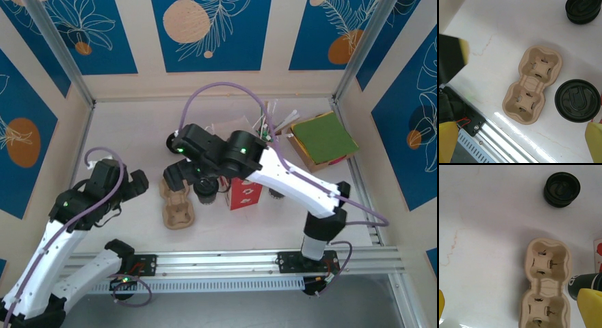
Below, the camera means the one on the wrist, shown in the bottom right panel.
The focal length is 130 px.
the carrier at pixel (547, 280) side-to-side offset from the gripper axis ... 7.9 centimetres to the right
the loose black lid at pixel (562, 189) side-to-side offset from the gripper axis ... 14.5 centimetres to the right
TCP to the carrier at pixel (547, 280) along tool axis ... 15.3 centimetres
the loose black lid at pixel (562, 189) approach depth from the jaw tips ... 32.9 centimetres
